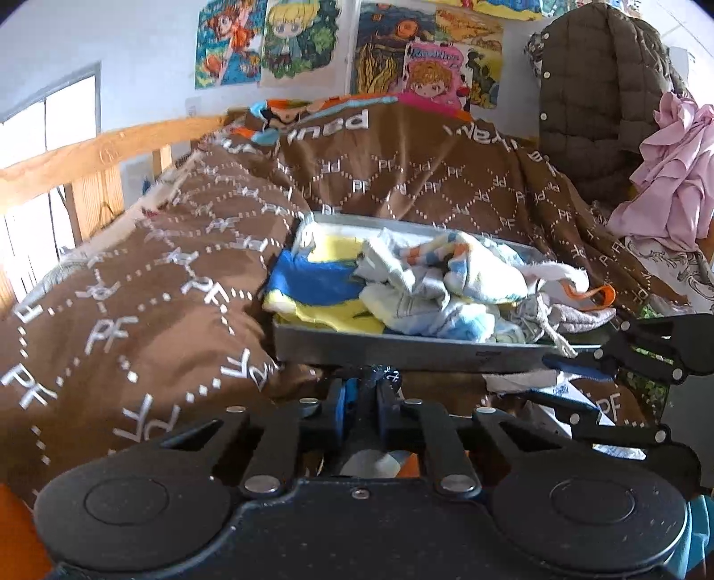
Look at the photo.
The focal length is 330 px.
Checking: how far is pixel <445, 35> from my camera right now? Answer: Maybe 826 millimetres.
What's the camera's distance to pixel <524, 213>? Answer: Its depth is about 551 millimetres.
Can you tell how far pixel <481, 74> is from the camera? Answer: 902 millimetres.
